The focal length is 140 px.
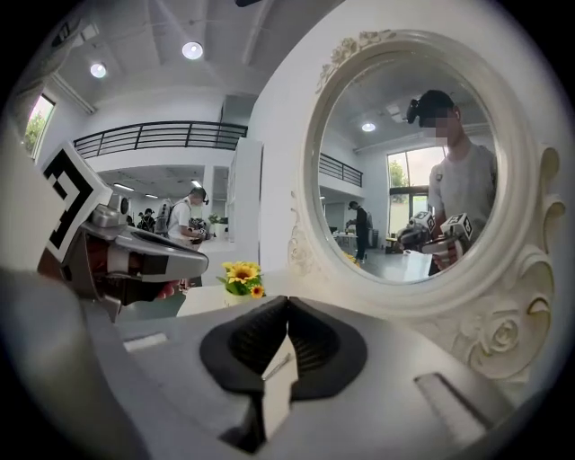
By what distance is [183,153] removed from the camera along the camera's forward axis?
95.60 inches

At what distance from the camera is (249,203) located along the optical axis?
1279 millimetres

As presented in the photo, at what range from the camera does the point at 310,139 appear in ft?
1.302

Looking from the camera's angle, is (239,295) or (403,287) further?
(239,295)

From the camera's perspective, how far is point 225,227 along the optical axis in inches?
91.55

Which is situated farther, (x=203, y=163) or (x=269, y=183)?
(x=203, y=163)

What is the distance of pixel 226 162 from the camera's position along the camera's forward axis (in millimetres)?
2852

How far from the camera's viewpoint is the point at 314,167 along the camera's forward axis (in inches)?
16.72

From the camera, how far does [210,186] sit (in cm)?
278.4

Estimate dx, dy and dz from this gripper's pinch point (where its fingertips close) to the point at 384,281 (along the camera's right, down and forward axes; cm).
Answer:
(19.2, 4.7, 11.8)

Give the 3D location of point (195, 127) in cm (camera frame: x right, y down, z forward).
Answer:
(-235.8, -259.8, 250.3)

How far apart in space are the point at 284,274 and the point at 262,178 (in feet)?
3.349

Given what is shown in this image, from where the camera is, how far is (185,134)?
2420 mm

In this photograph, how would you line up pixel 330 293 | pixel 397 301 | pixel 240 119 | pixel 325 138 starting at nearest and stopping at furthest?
pixel 397 301 < pixel 330 293 < pixel 325 138 < pixel 240 119

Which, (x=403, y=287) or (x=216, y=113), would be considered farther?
(x=216, y=113)

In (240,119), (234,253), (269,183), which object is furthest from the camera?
(240,119)

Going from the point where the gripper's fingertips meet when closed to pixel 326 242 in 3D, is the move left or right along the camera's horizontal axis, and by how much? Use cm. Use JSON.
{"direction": "right", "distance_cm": 11.0}

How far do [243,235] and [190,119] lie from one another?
3.769m

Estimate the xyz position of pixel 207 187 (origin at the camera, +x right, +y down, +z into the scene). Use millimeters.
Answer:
(-1887, -992, 2755)

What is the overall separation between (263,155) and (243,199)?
48.4 cm

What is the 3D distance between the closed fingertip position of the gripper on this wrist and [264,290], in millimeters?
314

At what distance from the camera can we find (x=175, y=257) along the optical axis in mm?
109

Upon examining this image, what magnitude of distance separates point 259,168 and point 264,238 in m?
0.714

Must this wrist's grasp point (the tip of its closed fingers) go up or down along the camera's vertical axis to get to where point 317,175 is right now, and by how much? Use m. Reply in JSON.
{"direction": "up", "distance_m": 0.236}

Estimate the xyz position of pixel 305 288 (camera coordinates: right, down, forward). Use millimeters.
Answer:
(50, 186, 412)

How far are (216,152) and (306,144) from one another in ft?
10.935

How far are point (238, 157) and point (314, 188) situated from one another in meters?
1.118
